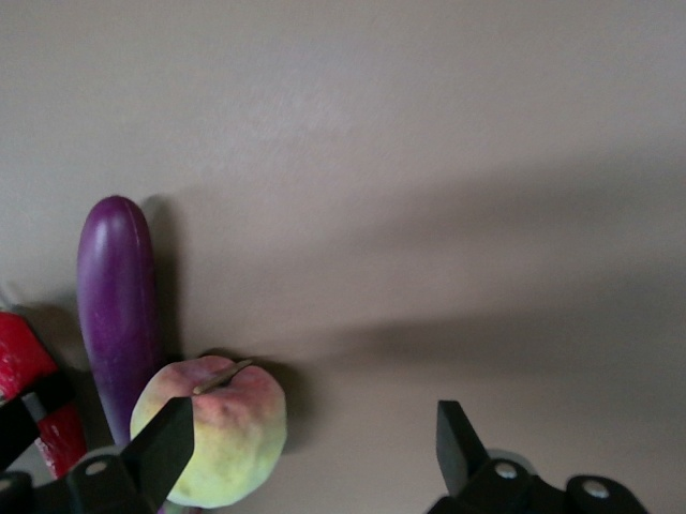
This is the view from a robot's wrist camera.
Prompt: Suppose the picture is shown in a mirror. Does the eggplant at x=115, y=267 then appear on the left?
Response: No

Prompt: Would tapping the eggplant from the right move it closer to the middle of the image?
Response: No

